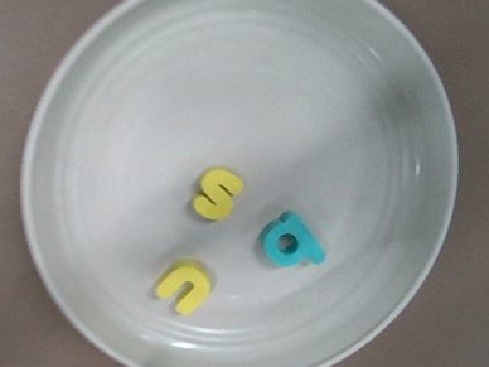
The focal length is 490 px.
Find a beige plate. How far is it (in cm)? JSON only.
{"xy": [148, 63], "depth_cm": 21.9}
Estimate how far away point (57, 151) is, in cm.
22.1
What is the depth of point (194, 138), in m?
0.233
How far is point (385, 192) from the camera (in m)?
0.245
